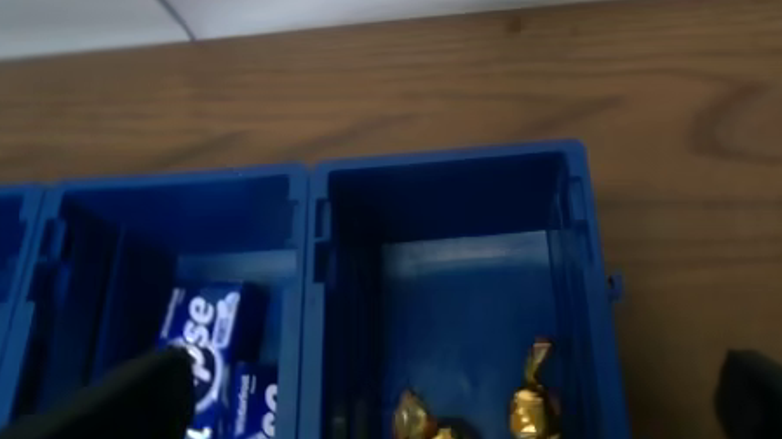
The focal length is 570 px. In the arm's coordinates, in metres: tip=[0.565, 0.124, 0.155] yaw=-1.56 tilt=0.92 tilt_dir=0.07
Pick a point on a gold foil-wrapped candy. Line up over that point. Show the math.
Gold foil-wrapped candy: at (532, 420)
Going straight down, the gripper lands at: (489, 400)
Offset right in the image ≈ 0.017 m
Offset up in the image ≈ -0.007 m
Image right, in the arm's axes = (cos(yaw), sin(yaw)) = (cos(-1.56), sin(-1.56)) = (0.011, -1.000)
Image up, in the arm's axes = (-sin(yaw), cos(yaw)) = (1.000, 0.011)
Move = offset right · image right + offset up · image up = 0.017 · (0.011, -1.000) + (-0.007) · (1.000, 0.011) = (-0.007, -0.017) m
Goal = tip + move = (0.565, 0.124) + (-0.007, -0.017) = (0.558, 0.107) m
Length of the move = √((-0.007)² + (-0.017)²) = 0.018 m
Lined up to begin with (within 0.02 m)? 0.018 < 0.02, so yes
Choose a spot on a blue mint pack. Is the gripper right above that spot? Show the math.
Blue mint pack: at (215, 310)
Going straight down, the gripper lands at: (489, 400)
Offset right in the image ≈ -0.115 m
Offset up in the image ≈ 0.031 m
Image right, in the arm's axes = (cos(yaw), sin(yaw)) = (cos(-1.56), sin(-1.56)) = (0.011, -1.000)
Image up, in the arm's axes = (-sin(yaw), cos(yaw)) = (1.000, 0.011)
Move = offset right · image right + offset up · image up = -0.115 · (0.011, -1.000) + 0.031 · (1.000, 0.011) = (0.030, 0.115) m
Goal = tip + move = (0.565, 0.124) + (0.030, 0.115) = (0.595, 0.239) m
Length of the move = √(0.030² + 0.115²) = 0.119 m
Lined up (within 0.02 m)? 0.119 ≥ 0.02, so no
